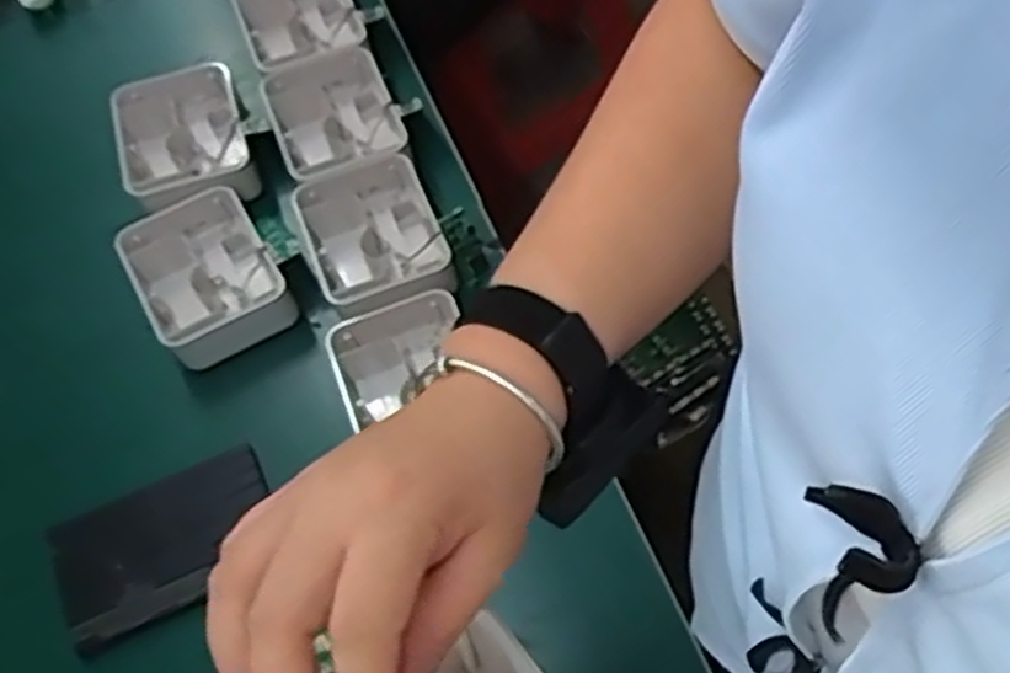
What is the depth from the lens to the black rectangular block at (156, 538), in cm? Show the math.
Opposite edges: (56, 586), (268, 492)
True size parallel to the image plane ~ 16.4 cm
Apparent size = sqrt((268 - 56)**2 + (586 - 492)**2) = 232 px
Focal length ~ 930 px
Depth = focal length * true size / apparent size = 930 * 16.4 / 232 = 65.7 cm
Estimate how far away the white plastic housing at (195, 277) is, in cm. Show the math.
Opposite edges: (169, 206), (242, 351)
True size parallel to the image plane ~ 12.8 cm
Apparent size = sqrt((242 - 169)**2 + (351 - 206)**2) = 162 px
Depth = focal length * true size / apparent size = 930 * 12.8 / 162 = 73.5 cm
